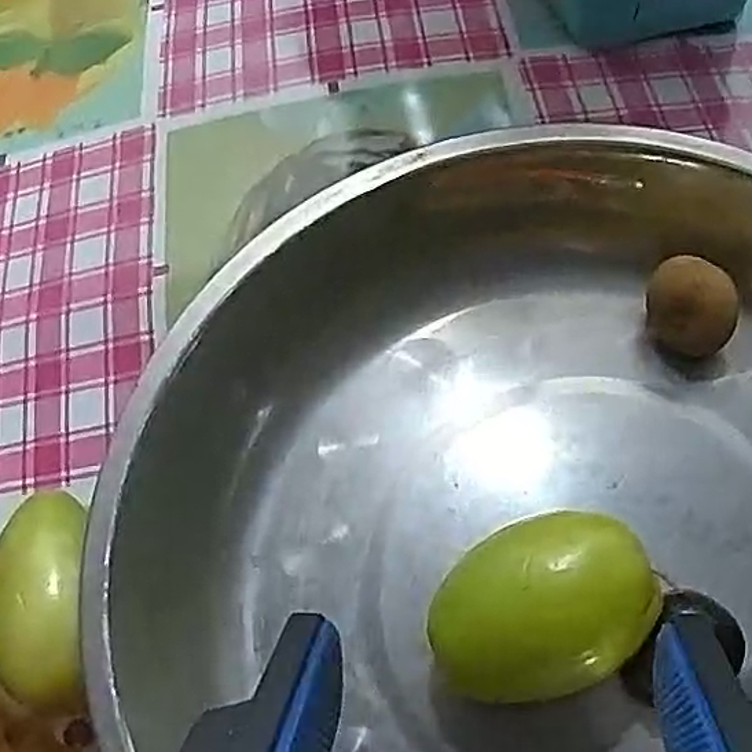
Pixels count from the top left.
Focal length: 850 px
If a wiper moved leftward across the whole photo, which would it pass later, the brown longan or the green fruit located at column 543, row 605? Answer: the green fruit
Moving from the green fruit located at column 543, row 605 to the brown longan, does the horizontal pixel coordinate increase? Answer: yes
